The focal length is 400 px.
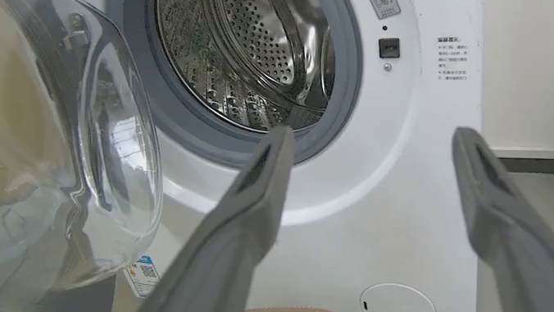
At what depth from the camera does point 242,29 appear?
2.953 ft

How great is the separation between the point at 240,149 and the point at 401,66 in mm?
262

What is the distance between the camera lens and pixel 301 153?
0.53 meters

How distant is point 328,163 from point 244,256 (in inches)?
17.59

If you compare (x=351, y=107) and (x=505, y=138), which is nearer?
(x=351, y=107)

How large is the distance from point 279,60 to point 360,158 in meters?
0.46

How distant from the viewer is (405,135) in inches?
17.66

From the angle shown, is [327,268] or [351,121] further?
[327,268]

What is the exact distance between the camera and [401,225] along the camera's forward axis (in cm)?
50.8

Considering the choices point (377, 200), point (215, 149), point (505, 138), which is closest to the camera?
point (377, 200)

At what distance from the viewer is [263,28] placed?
2.875 ft

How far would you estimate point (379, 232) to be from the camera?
0.53 m

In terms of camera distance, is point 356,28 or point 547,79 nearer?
point 356,28

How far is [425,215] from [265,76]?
1.824 feet

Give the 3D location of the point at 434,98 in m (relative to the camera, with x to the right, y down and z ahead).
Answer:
(0.165, -0.061, 0.402)

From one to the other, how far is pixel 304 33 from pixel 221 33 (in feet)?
0.62

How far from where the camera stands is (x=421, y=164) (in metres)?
0.45

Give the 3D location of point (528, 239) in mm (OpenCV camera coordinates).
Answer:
(46, 16, 68)

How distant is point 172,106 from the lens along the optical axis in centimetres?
61.9

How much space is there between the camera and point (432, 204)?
47.3cm

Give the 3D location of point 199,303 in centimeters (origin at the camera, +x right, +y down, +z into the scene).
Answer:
(-1.2, 2.4, 7.2)

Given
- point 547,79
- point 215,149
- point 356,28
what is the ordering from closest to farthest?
point 356,28 → point 215,149 → point 547,79

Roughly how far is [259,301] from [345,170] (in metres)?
0.30
